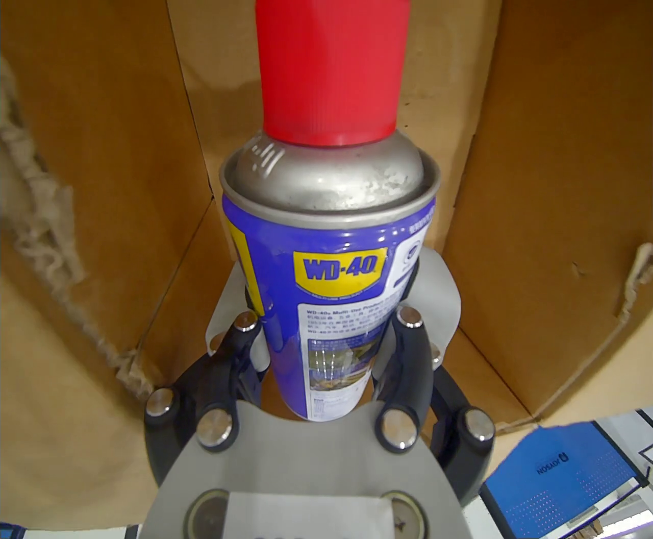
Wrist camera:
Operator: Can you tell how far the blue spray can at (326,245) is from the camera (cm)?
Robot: roughly 5.8 cm
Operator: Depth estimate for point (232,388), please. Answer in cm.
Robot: roughly 7.1 cm
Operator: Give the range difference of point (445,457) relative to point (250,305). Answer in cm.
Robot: roughly -3.5 cm
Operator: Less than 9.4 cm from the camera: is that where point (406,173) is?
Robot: yes
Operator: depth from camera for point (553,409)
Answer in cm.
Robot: roughly 15.8 cm
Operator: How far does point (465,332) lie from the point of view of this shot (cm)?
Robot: roughly 24.2 cm
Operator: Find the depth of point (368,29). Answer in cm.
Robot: roughly 4.4 cm
